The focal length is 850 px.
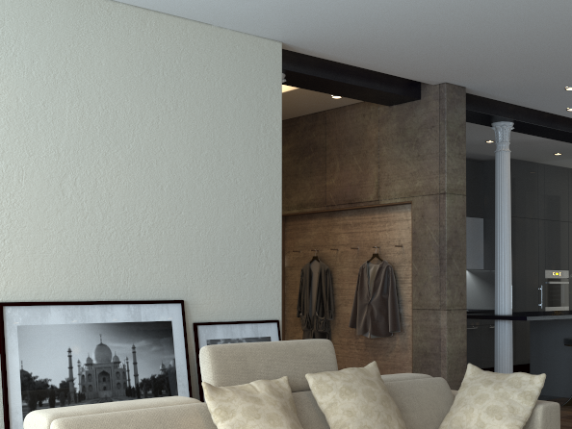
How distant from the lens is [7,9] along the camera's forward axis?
5089mm

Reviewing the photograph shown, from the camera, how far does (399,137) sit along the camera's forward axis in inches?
307

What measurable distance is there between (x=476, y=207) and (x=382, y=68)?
518 cm

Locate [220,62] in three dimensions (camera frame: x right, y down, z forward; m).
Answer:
(-0.44, -1.03, 5.96)

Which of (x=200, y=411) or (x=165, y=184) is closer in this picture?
(x=200, y=411)

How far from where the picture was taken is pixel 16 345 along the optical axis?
4910mm

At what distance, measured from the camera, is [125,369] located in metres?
5.27

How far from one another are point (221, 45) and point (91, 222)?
5.13 ft

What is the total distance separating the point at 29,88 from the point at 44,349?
4.95 feet

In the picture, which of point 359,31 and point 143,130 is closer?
point 143,130

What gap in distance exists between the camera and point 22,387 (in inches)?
192

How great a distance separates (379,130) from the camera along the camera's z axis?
8.01 metres

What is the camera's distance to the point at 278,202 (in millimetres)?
6187

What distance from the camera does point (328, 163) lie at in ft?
28.1

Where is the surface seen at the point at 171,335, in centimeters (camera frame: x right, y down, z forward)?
(-73, 77, 552)

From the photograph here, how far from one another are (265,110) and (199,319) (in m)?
1.57

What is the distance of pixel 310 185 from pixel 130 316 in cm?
373

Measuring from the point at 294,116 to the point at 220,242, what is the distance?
134 inches

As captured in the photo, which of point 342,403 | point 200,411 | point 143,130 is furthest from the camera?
point 143,130

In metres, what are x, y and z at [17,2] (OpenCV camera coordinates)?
(-1.52, -1.21, 5.13)

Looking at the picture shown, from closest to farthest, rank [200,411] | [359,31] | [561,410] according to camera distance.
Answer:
[200,411] → [359,31] → [561,410]

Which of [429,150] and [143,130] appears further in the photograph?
[429,150]

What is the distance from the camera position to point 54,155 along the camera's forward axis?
519 cm
